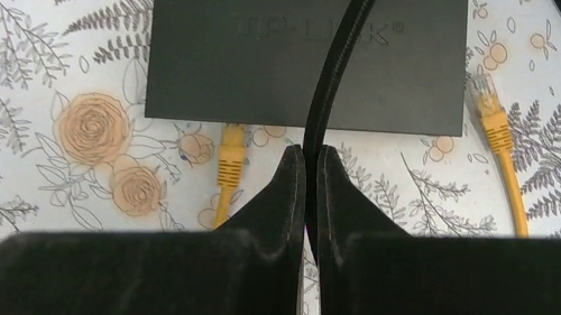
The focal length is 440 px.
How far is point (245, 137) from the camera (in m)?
0.242
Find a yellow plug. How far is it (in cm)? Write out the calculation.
Position in the image: (493, 117)
Opposite edges: (479, 75), (527, 223)
Apparent size = sqrt((527 - 479)^2 + (223 - 75)^2) = 156 px
Actual size: about 8.6 cm
Distance from the camera = focal length * actual size / apparent size = 440 * 8.6 / 156 = 24.3 cm
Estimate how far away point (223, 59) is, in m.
0.218
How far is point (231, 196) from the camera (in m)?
0.240
